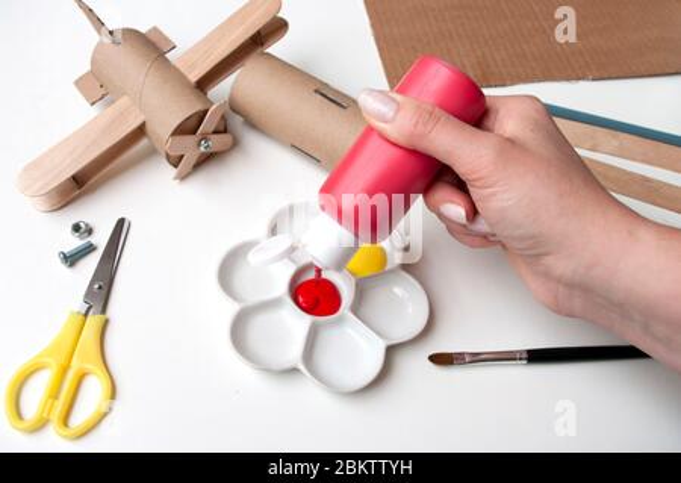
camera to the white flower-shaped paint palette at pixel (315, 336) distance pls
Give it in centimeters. 54.4 cm
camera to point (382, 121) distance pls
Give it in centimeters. 48.4 cm
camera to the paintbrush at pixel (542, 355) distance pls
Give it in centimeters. 54.5 cm
